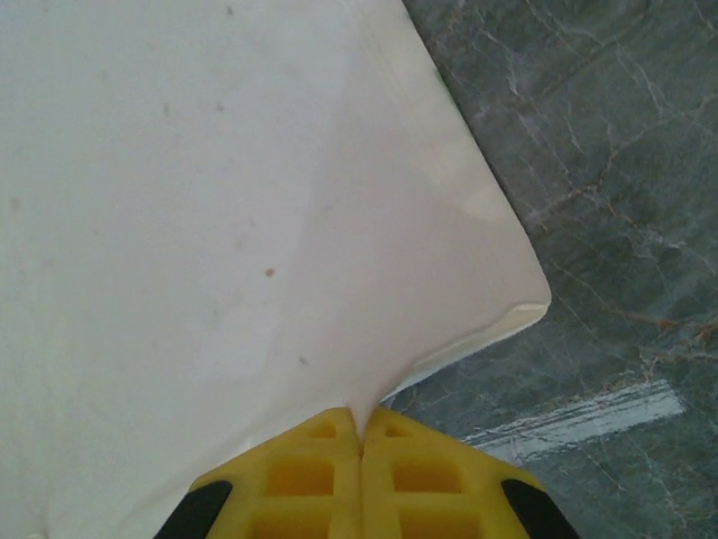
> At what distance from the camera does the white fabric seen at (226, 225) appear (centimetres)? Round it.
22 cm
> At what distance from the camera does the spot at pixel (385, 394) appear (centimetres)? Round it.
20 cm
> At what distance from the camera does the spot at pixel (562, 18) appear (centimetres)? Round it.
14 cm
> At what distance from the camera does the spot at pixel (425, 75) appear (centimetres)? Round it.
16 cm
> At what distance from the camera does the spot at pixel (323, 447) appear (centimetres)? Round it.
7 cm
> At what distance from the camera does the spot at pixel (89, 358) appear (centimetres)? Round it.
31 cm
